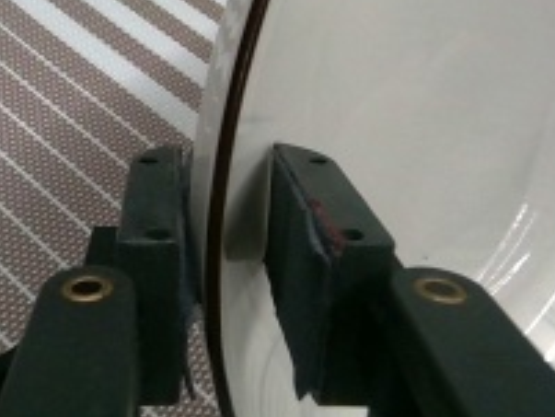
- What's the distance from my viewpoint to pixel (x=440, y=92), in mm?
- approximately 146 mm
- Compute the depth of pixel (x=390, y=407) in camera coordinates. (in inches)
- approximately 2.9 in
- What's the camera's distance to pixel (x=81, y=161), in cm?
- approximately 18.1 cm
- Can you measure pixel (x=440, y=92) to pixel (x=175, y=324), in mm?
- approximately 95 mm
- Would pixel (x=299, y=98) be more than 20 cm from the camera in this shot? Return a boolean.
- false
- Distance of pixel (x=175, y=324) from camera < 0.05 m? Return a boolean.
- false
